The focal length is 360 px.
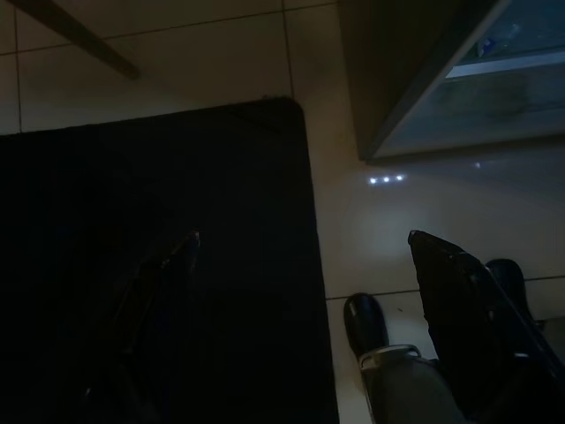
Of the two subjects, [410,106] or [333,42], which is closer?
[410,106]

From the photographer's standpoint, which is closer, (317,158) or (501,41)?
(501,41)

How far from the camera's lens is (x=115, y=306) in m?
0.076

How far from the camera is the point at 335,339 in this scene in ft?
2.040

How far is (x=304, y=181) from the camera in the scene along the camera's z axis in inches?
25.64

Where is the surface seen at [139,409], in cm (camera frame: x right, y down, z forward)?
(-2.9, 3.9, 7.1)

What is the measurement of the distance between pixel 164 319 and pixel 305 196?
57.3 cm

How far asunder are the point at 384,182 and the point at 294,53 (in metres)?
0.297

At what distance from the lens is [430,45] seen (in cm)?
24.8

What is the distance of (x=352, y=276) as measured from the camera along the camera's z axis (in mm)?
631

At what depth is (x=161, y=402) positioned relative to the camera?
76 mm

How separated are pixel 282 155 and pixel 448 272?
0.586 m

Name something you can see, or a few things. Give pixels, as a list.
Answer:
- black mat (252, 212)

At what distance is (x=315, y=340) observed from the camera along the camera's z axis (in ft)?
2.042

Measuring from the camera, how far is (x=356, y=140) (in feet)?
2.144

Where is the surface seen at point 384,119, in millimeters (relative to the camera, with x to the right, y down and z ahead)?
(113, -104, 411)

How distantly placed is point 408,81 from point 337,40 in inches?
16.78
